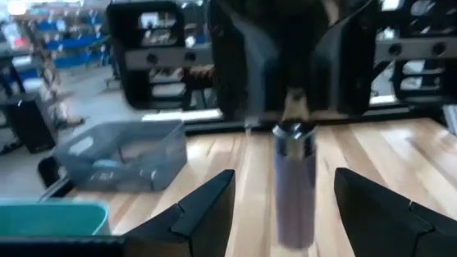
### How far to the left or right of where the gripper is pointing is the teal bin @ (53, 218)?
Left by 25.6 centimetres.

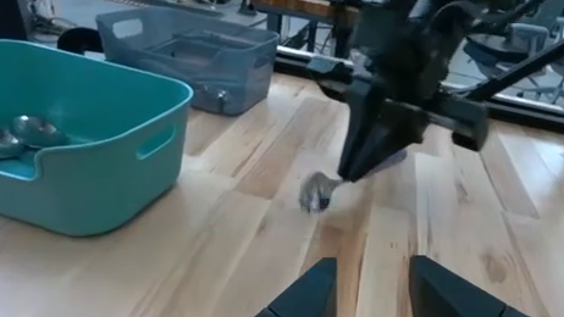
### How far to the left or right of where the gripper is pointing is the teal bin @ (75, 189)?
Left by 17.8 centimetres.

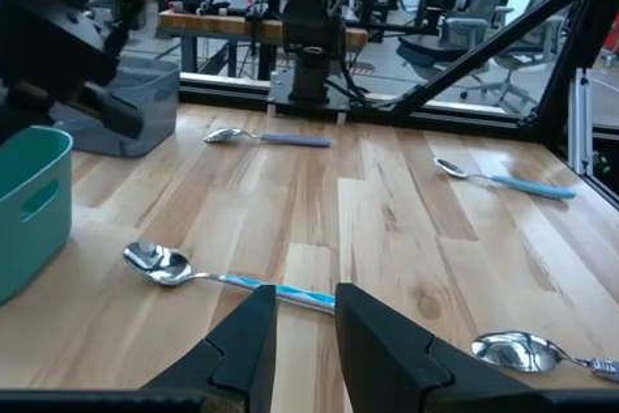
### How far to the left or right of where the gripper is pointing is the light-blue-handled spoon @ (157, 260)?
Left by 9.4 centimetres.

